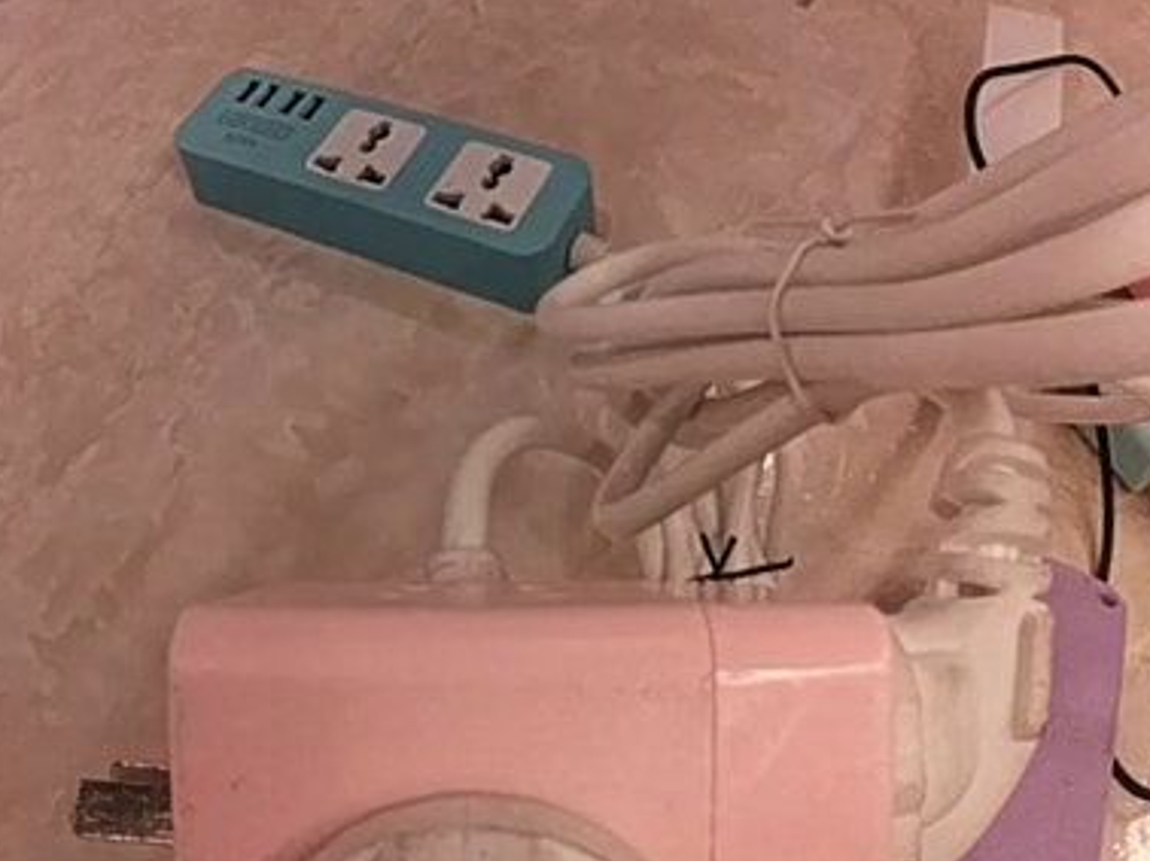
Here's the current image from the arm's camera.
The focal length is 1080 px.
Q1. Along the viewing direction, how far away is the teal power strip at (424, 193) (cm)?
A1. 36.1 cm

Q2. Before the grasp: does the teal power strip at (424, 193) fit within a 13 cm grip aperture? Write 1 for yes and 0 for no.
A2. 1

